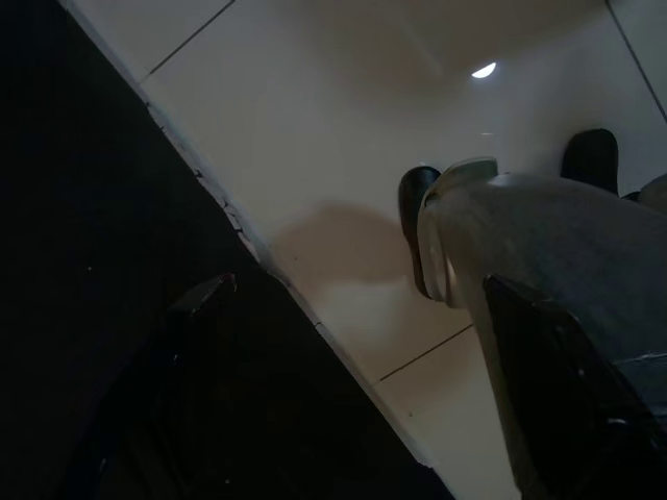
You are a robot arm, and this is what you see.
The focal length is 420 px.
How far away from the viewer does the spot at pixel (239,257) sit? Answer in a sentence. I'd estimate 57.8 centimeters.
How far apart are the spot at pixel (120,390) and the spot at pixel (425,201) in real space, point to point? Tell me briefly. Best guess: 29.8 centimeters.
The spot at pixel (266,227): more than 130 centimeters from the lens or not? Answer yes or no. no
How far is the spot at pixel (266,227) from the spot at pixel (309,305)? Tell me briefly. 12.9 centimeters
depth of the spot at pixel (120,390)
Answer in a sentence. The depth is 6.8 centimeters.
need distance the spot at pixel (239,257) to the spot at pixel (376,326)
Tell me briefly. About 22.3 centimeters, straight-line.
